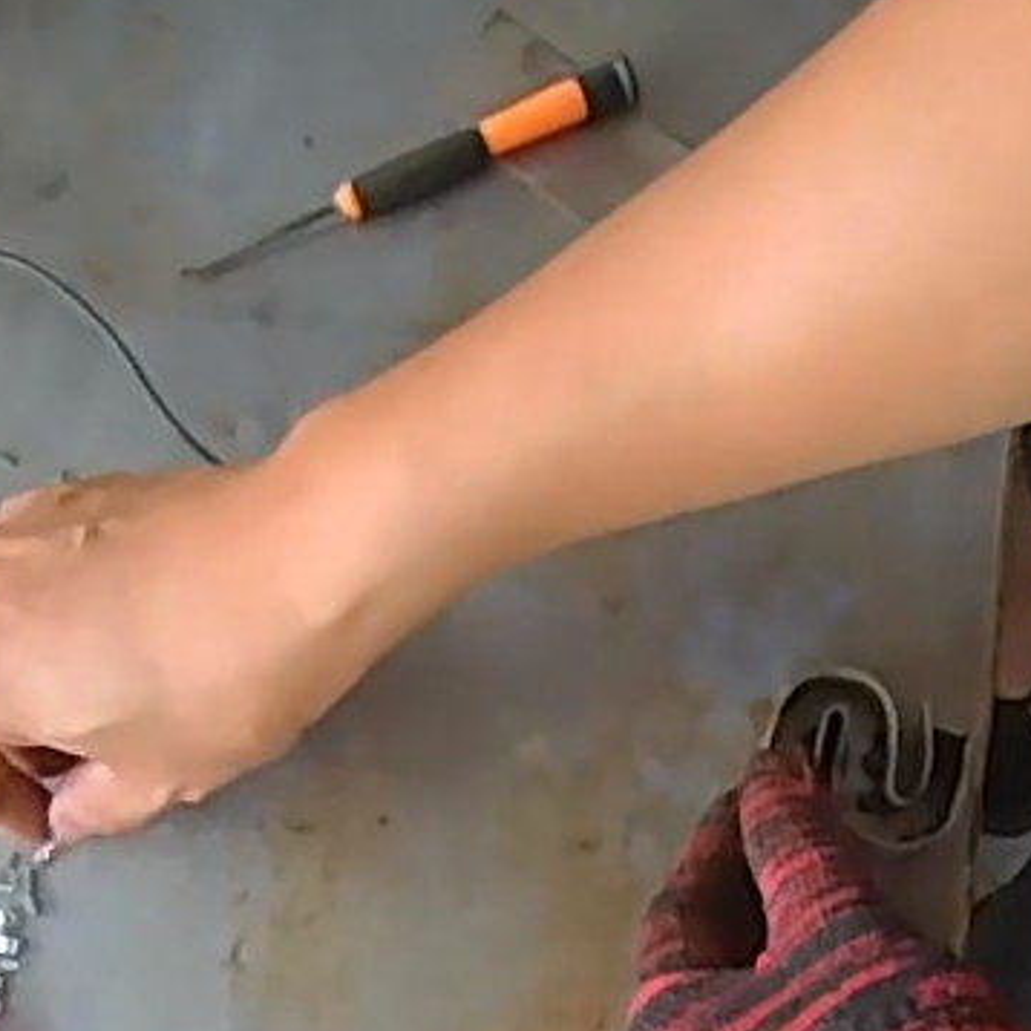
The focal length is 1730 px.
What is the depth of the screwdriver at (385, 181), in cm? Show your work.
Opposite edges: (191, 276), (639, 77)
Actual size across the line of sight ≈ 14.5 cm
Size in pixels = √((639 − 191)² + (276 − 77)²) = 490 px
Depth = focal length × actual size / size in pixels = 1730 × 14.5 / 490 = 51.2 cm
